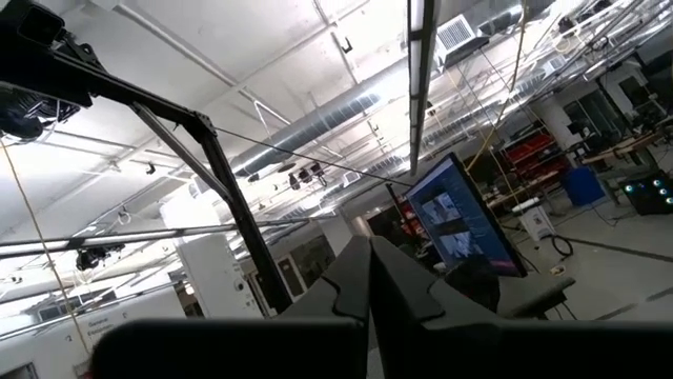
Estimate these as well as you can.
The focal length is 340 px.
Please verify whether the lens is less than 10 meters from the point at (613, 22). yes
Please verify whether the lens is less than 10 meters from the point at (134, 278). yes
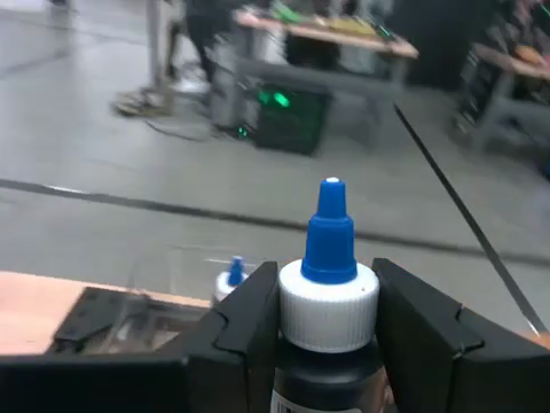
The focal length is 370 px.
Please verify whether the lens is less than 4 meters from the point at (224, 195). yes
Please verify whether the lens is less than 1 meter from the point at (358, 176). no
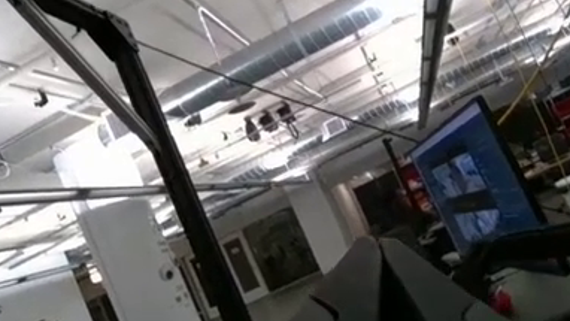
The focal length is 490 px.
Please verify whether the lens is less than 3 meters from the point at (149, 227). no
Please verify whether the lens is less than 3 meters from the point at (557, 50). no
